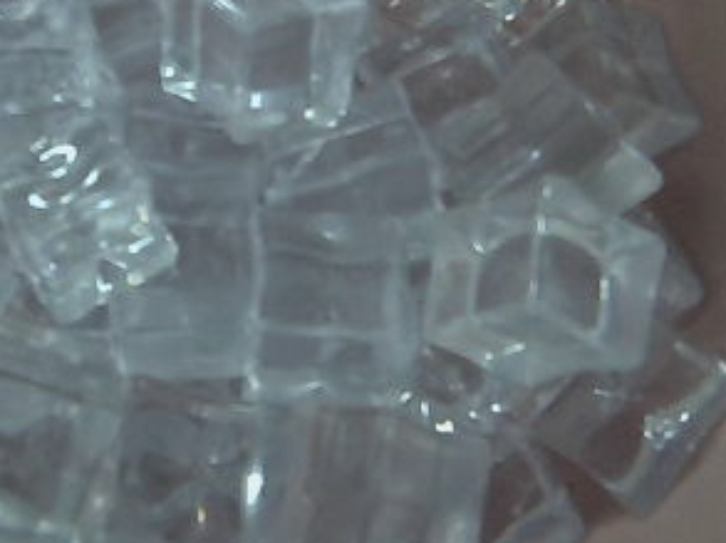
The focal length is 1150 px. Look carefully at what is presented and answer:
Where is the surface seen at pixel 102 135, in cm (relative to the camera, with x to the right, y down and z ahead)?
(-3.7, -1.9, 16.0)

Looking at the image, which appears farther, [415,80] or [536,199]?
[415,80]

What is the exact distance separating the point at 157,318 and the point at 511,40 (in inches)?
3.25

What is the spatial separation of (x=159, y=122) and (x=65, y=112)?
0.014 m

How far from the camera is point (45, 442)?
149 mm

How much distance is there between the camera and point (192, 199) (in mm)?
164

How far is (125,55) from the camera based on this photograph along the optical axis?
17.0 cm

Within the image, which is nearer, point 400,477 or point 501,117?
point 400,477

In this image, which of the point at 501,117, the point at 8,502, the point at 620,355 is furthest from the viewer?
the point at 501,117

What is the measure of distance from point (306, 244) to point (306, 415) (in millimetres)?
25

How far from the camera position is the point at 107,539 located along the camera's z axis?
150 millimetres

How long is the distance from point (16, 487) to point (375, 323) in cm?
5.4

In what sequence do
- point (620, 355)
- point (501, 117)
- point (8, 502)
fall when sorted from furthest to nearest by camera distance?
point (501, 117), point (620, 355), point (8, 502)

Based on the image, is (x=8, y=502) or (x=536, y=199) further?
(x=536, y=199)

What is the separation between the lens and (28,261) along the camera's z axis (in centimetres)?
15.5

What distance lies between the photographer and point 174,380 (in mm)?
157

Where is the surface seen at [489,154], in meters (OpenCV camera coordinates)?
(0.020, -0.019, 0.185)

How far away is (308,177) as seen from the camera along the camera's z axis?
0.172m

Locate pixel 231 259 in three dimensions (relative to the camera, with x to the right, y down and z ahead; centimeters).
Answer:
(-1.9, -0.2, 16.3)

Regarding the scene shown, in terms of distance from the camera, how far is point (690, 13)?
0.669 feet

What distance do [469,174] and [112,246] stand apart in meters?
0.059

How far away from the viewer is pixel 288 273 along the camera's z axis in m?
0.165

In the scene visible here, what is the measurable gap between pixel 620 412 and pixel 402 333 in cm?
3.5
